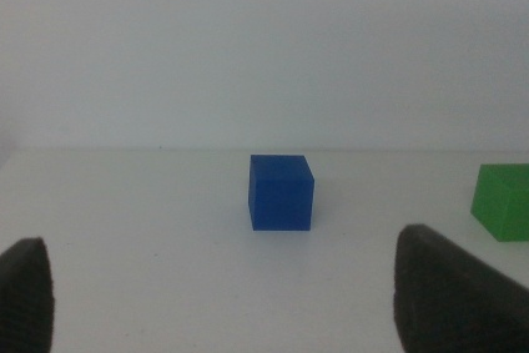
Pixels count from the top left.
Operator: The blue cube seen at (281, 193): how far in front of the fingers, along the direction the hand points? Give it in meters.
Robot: Around 0.329 meters forward.
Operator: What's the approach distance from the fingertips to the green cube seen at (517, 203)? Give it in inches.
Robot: About 12.3 inches, forward only.
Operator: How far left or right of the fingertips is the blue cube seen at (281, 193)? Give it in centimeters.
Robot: Around 5.8 centimeters right.
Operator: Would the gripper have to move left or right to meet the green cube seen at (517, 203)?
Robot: Looks like right.
